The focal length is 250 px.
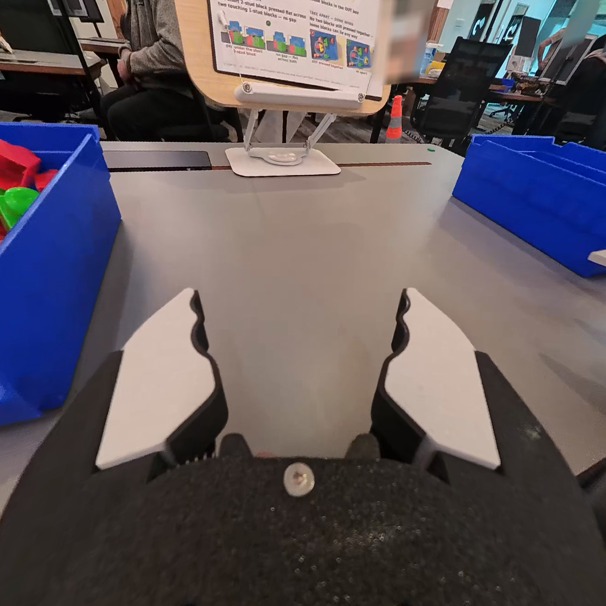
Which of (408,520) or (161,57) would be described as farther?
(161,57)

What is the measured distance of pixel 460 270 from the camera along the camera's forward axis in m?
0.332

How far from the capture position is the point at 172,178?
44.5 centimetres

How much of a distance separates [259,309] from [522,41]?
450.0 centimetres

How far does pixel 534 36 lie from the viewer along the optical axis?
108.41 inches

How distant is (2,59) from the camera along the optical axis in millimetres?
1479

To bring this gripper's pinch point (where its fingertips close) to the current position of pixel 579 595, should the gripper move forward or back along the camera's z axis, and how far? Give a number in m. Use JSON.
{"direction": "back", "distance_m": 0.104}

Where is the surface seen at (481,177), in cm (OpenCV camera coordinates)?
(31.1, -21.8, 44.2)

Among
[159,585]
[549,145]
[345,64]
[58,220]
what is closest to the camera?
[159,585]

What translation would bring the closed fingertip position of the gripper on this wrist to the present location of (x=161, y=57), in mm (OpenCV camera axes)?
(-637, -1094, 1000)

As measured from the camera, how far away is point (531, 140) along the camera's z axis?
48.4cm

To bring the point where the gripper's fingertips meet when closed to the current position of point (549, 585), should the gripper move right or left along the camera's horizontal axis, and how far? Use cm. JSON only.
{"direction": "right", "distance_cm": 4.0}

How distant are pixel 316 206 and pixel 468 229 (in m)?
0.251

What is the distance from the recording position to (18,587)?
40 millimetres

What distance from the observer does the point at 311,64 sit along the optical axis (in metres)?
0.400

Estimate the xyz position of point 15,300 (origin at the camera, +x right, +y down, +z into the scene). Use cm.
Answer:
(-14.9, -0.1, 13.2)

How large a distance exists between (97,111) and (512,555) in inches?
99.59

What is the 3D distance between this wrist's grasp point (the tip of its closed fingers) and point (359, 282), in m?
0.167

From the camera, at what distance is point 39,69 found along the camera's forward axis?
1461mm

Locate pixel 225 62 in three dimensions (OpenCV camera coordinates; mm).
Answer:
(-111, -343, 364)

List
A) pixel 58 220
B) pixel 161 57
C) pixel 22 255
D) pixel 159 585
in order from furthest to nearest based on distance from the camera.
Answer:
pixel 161 57, pixel 58 220, pixel 22 255, pixel 159 585

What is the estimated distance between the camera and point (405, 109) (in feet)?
11.651

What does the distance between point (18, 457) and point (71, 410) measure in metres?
0.153

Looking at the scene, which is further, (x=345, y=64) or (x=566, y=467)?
(x=345, y=64)

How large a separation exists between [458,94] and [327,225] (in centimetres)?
287.4

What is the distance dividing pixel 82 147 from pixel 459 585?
13.48 inches

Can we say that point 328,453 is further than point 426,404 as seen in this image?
Yes
